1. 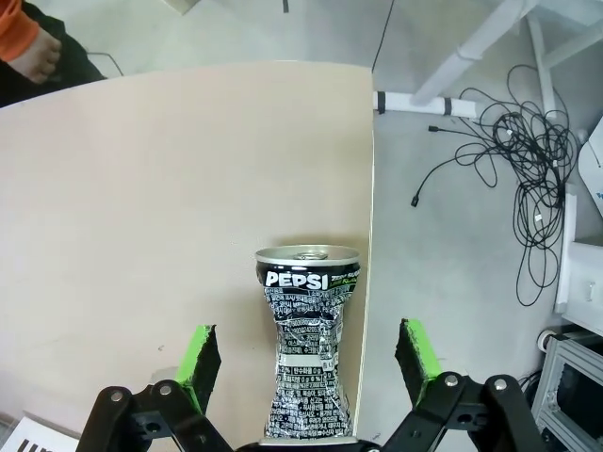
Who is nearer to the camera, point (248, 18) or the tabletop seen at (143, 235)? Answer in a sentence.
Of point (248, 18) and the tabletop seen at (143, 235), the one in front from the camera's view is the tabletop seen at (143, 235).
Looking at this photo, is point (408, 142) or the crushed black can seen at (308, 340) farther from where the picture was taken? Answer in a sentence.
Between point (408, 142) and the crushed black can seen at (308, 340), the greater distance from the camera belongs to point (408, 142).
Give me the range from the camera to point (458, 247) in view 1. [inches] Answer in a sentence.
Measured from the camera, point (458, 247) in view 1 is 42.0 inches away.
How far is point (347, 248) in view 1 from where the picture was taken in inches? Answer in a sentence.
Looking through the camera, point (347, 248) in view 1 is about 6.7 inches away.
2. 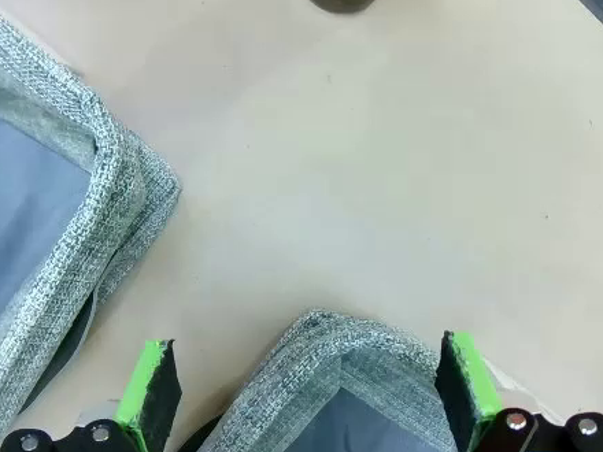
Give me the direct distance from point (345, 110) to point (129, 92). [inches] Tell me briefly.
The distance of point (345, 110) from point (129, 92) is about 5.0 inches.
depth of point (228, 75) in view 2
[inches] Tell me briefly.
The depth at point (228, 75) in view 2 is 10.9 inches.
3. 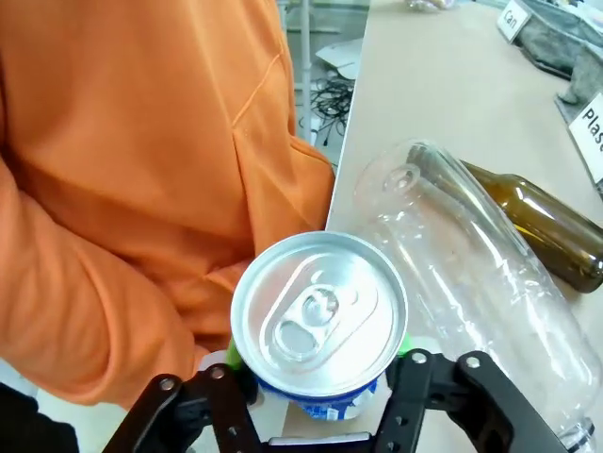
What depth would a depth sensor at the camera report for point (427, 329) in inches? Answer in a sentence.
Judging by eye, point (427, 329) is 8.6 inches from the camera.
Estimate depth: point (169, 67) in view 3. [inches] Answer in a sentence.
Looking through the camera, point (169, 67) in view 3 is about 6.0 inches away.
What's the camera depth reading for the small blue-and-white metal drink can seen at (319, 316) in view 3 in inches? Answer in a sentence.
The distance between the lens and the small blue-and-white metal drink can seen at (319, 316) in view 3 is 4.1 inches.
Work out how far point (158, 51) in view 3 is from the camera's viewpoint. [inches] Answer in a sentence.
The estimated depth of point (158, 51) in view 3 from the camera is 5.7 inches.
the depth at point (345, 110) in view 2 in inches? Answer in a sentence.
The range from the camera to point (345, 110) in view 2 is 11.2 inches.
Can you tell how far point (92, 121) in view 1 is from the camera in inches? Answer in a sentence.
Judging by eye, point (92, 121) in view 1 is 7.7 inches from the camera.
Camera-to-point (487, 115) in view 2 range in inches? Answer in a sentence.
Point (487, 115) in view 2 has a depth from the camera of 11.8 inches.
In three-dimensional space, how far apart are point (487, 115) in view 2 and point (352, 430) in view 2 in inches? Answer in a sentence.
The segment joining point (487, 115) in view 2 and point (352, 430) in view 2 has a length of 8.3 inches.
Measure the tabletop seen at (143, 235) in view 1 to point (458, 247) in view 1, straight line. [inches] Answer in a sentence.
The real-world distance between the tabletop seen at (143, 235) in view 1 and point (458, 247) in view 1 is approximately 42.3 inches.
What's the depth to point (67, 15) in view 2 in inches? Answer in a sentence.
The z-distance from the camera to point (67, 15) in view 2 is 10.4 inches.
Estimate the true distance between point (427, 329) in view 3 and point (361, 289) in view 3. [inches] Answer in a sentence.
The estimated distance from point (361, 289) in view 3 to point (427, 329) in view 3 is 5.4 inches.
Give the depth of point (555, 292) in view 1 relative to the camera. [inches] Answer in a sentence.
Point (555, 292) in view 1 appears at a camera distance of 41.5 inches.
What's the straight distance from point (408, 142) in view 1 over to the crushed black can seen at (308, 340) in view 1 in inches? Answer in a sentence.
As the crow flies, point (408, 142) in view 1 to the crushed black can seen at (308, 340) in view 1 is 40.3 inches.
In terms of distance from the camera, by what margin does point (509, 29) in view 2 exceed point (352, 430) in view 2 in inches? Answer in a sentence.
The additional distance from the camera to point (509, 29) in view 2, beyond point (352, 430) in view 2, is 2.3 inches.
